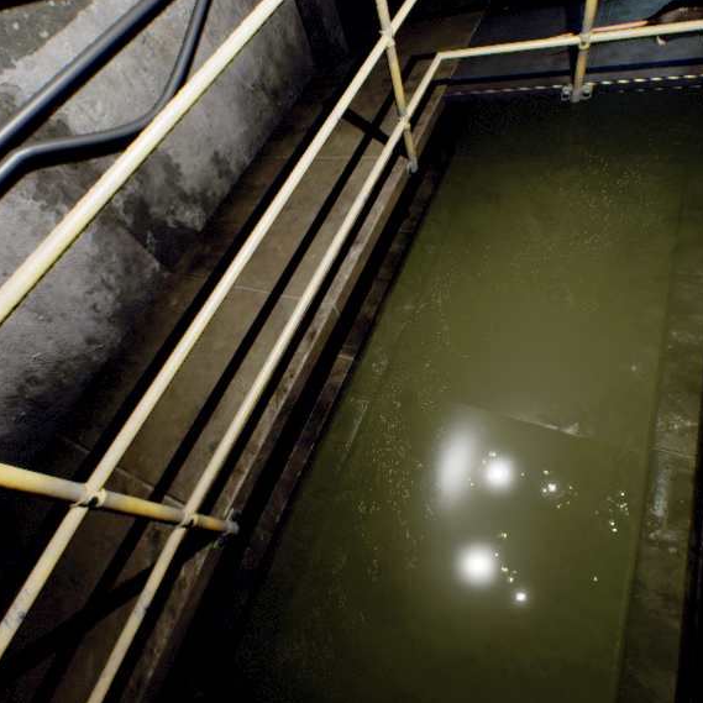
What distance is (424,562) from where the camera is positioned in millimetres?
2345

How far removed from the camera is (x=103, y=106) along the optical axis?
7.38ft

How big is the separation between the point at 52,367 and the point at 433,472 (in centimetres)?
241

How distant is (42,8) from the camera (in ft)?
6.29

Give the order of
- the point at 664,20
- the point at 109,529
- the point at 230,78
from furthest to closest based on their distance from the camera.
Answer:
the point at 230,78
the point at 664,20
the point at 109,529

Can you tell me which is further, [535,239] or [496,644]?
[535,239]

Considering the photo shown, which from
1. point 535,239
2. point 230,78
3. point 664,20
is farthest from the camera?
point 535,239

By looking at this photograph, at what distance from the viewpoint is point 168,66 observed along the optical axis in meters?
2.52

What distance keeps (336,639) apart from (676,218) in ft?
12.3

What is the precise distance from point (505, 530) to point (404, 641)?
84 cm

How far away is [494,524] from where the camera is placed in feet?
7.66

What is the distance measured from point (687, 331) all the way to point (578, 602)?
5.62 feet

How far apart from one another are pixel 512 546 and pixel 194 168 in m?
3.23

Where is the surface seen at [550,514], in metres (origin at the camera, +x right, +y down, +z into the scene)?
(1.15, 0.94, 2.28)

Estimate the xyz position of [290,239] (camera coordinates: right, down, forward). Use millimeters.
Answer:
(-405, -751, 2647)

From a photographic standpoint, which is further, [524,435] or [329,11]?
[329,11]

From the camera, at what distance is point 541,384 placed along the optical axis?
266 cm

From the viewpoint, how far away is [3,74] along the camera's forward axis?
6.07ft

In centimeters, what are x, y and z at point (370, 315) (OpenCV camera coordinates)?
(14, -27, 301)

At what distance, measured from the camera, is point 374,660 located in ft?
7.16

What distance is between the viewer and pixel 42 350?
2255 millimetres

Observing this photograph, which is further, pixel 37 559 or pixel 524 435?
pixel 524 435

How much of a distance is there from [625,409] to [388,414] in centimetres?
149
